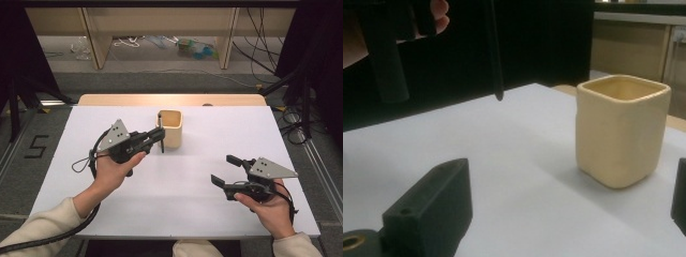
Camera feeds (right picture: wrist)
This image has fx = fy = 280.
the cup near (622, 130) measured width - 100 millimeters
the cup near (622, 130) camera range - 286 millimeters
